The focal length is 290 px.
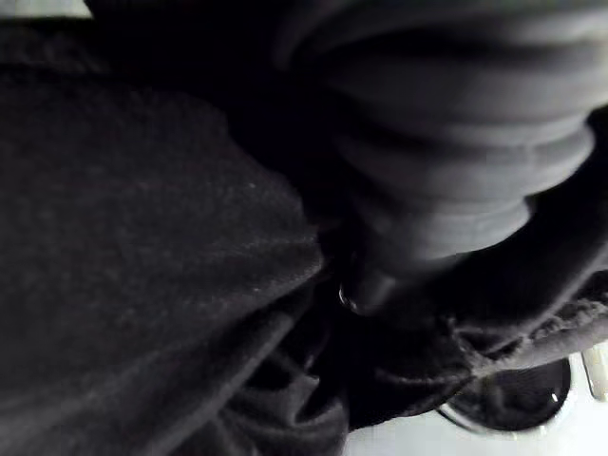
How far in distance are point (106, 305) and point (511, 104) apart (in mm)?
70

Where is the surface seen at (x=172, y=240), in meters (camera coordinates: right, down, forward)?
(-0.025, 0.001, 0.052)

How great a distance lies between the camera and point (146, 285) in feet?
0.162

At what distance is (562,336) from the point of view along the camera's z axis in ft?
0.257

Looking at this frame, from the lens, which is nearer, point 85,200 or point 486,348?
point 85,200

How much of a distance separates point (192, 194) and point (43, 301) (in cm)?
2.6

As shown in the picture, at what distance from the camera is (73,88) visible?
0.044 m

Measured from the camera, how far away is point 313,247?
71 mm

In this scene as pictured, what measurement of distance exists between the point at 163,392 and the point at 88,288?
0.023 metres

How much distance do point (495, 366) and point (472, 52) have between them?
0.076 m

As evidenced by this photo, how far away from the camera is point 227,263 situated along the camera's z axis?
59 millimetres

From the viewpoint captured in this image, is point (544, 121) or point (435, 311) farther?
point (435, 311)

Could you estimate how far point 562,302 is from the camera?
64 millimetres

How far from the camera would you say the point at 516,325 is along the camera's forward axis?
66mm

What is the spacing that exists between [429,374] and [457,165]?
0.061 m

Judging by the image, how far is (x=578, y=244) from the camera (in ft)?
0.198

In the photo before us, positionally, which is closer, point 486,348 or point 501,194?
point 501,194

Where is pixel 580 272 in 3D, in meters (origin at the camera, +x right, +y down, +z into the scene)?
(0.057, 0.008, 0.061)

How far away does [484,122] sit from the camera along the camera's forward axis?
0.174 ft

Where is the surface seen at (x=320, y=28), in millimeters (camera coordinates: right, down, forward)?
(1, -32, 44)

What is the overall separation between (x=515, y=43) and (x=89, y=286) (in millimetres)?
68
